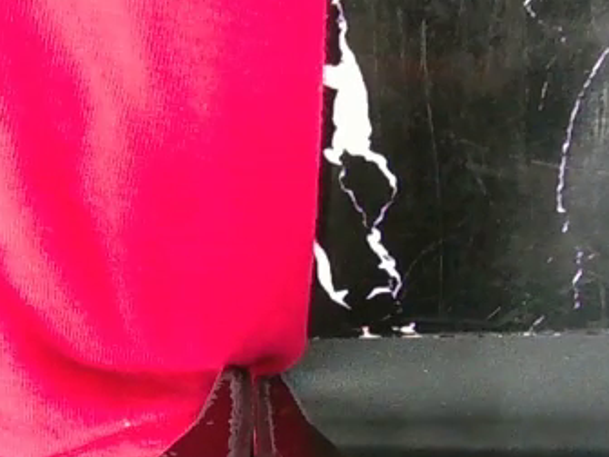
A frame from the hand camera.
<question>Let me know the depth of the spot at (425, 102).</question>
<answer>111 mm</answer>
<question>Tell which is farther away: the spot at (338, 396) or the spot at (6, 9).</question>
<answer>the spot at (338, 396)</answer>
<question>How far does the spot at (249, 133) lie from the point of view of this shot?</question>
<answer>114 mm</answer>
